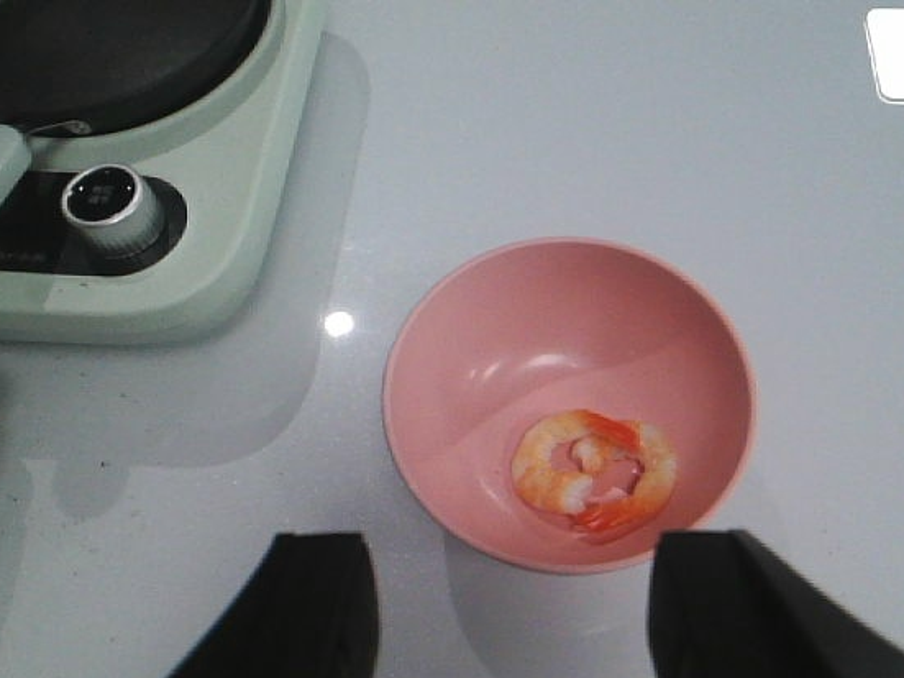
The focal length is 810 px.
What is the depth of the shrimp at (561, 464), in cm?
33.1
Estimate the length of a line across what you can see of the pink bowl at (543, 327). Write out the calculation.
True size ≈ 13.2 cm
Edges: (423, 503), (712, 304)
Apparent size = √((712 - 423)² + (503 - 304)²) = 351 px
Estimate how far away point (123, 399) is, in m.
0.363
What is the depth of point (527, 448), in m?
0.332
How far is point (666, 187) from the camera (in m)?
0.411
